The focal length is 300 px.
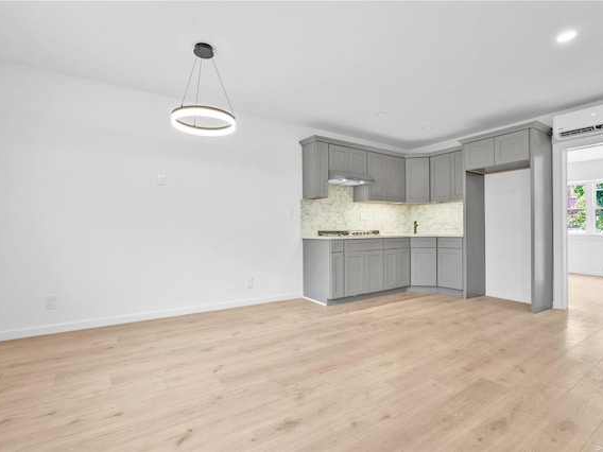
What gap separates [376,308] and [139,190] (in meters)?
3.37

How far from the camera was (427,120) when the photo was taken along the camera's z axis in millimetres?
4579

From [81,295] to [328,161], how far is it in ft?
11.8

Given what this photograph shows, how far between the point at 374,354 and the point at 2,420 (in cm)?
251

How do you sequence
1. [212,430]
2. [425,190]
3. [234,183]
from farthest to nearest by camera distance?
[425,190]
[234,183]
[212,430]

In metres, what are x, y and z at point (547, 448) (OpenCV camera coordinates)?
(1.20, 1.09, 1.49)

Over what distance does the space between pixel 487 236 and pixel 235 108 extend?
444cm

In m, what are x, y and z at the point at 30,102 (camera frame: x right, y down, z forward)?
(-2.76, -1.26, 2.97)

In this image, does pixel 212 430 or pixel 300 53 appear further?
pixel 300 53

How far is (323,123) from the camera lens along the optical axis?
4.72 meters

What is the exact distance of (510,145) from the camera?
4.15 metres

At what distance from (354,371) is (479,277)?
3.59 meters

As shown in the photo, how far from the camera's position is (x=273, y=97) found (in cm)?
373

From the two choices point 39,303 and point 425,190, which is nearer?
point 39,303

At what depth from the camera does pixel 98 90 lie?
3.28 metres

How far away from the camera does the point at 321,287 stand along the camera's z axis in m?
4.38

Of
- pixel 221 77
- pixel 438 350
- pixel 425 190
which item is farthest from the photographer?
pixel 425 190

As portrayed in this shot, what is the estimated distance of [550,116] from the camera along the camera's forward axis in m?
4.26

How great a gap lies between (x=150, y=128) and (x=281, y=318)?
2797 millimetres

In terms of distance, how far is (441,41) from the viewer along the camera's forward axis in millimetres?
2633

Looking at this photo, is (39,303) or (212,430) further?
(39,303)

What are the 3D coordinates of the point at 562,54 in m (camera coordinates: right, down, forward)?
(2.41, -1.59, 2.84)

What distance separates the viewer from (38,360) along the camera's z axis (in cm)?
244
